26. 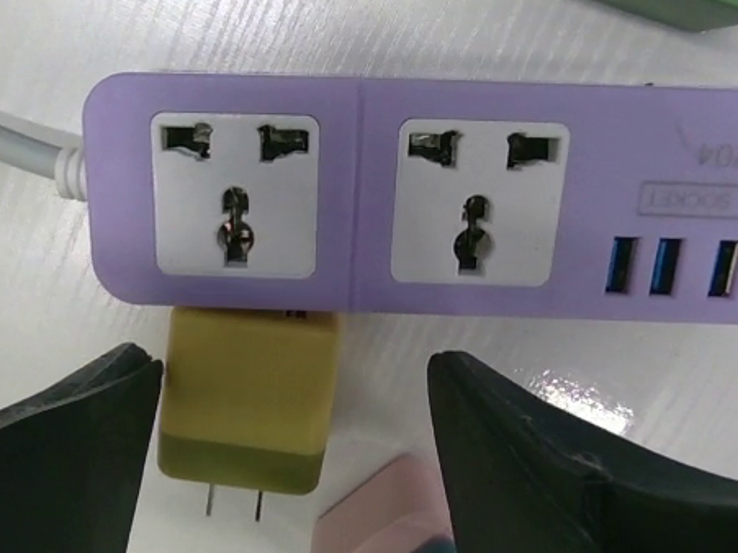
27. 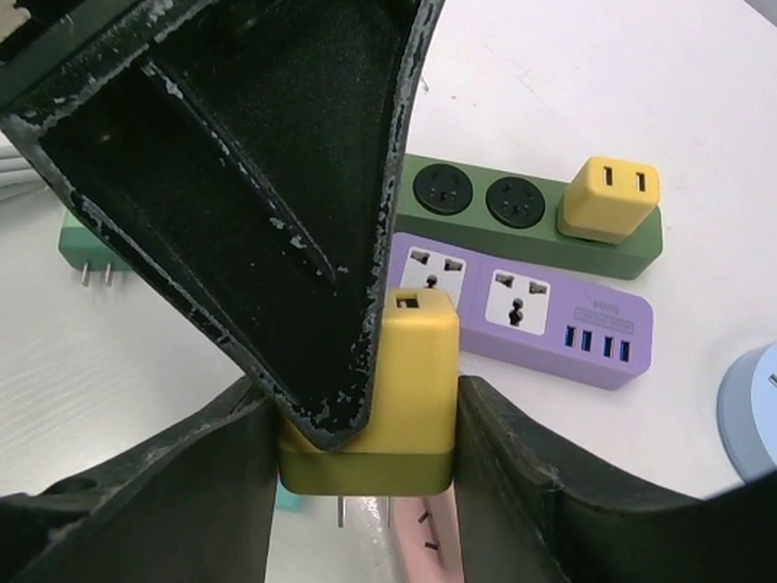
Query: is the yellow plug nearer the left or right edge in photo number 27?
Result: right
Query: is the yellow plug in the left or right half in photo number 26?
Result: left
